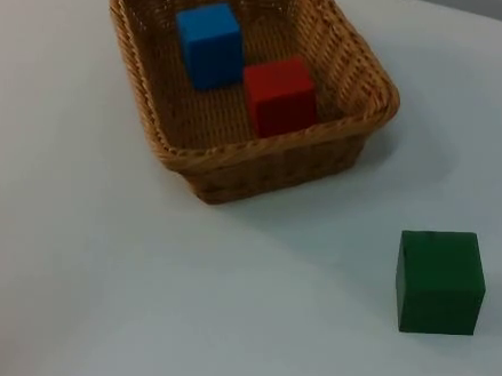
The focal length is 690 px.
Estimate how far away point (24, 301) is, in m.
0.50
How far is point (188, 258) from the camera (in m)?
0.52
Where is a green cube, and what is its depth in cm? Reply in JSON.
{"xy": [439, 280], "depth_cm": 43.5}
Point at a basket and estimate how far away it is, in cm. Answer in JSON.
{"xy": [265, 162], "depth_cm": 52.7}
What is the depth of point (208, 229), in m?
0.54
